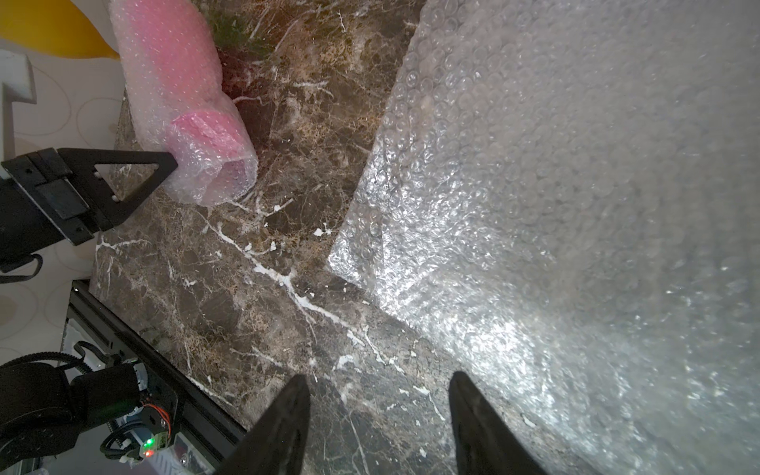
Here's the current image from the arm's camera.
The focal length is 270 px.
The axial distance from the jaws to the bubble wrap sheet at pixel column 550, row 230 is 8.5 centimeters.
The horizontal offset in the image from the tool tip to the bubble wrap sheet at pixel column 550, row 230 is 10.4 centimeters to the right.
